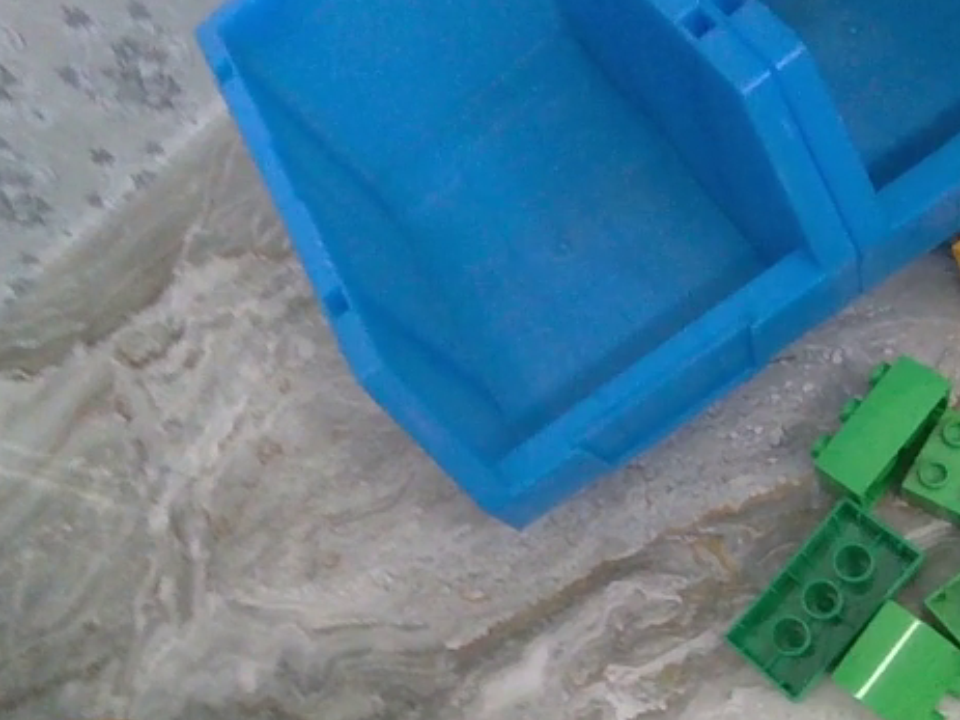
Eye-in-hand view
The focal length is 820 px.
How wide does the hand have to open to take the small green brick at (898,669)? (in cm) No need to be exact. Approximately 3 centimeters.
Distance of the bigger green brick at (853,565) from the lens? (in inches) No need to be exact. Around 11 inches.
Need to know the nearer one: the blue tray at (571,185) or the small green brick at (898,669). Looks like the small green brick.
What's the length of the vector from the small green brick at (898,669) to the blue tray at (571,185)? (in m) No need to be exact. I get 0.25 meters.
